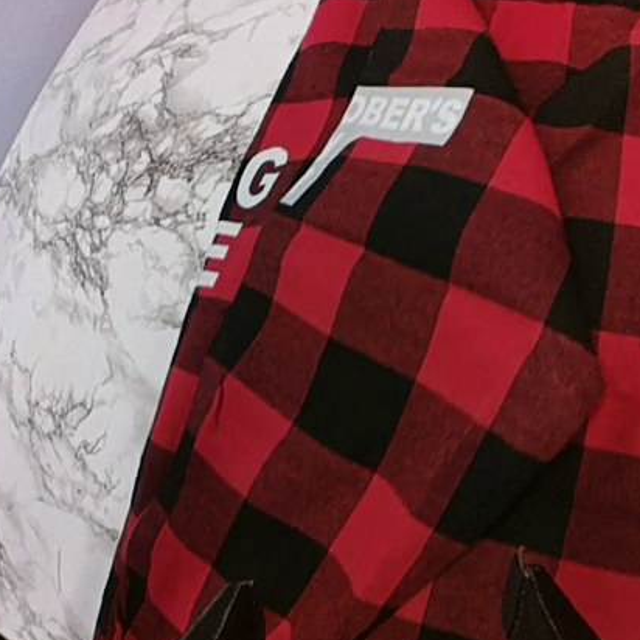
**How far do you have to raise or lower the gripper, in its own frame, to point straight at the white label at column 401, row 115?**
0.078 m up.

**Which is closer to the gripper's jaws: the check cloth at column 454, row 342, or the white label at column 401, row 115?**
The check cloth.

